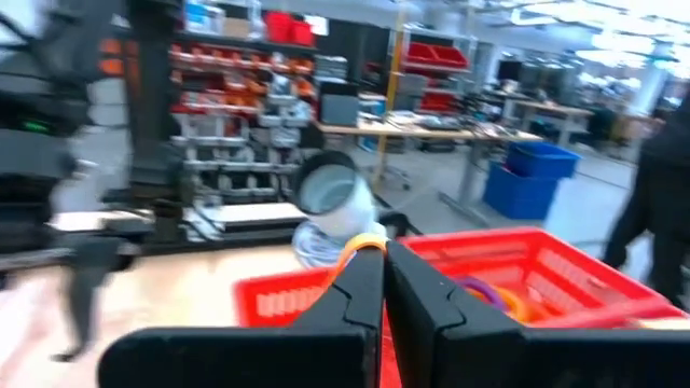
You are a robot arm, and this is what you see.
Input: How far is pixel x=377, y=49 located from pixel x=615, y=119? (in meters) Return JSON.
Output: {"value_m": 3.54}
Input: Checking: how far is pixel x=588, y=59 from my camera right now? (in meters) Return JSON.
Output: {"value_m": 4.76}
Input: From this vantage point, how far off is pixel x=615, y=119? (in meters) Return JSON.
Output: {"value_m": 4.89}
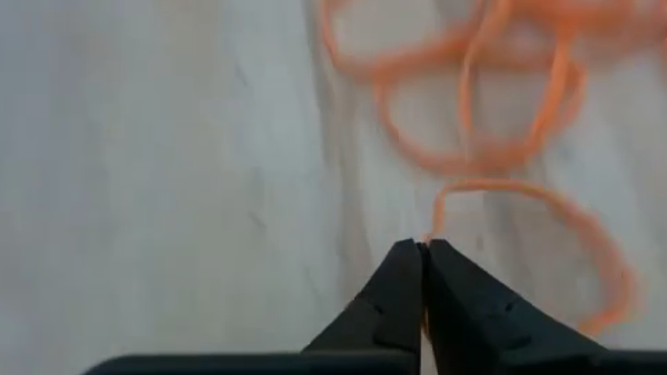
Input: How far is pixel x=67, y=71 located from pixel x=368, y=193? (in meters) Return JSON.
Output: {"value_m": 0.12}
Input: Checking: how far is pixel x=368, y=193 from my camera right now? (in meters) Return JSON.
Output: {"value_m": 0.14}
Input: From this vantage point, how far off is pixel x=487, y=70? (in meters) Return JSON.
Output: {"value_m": 0.15}
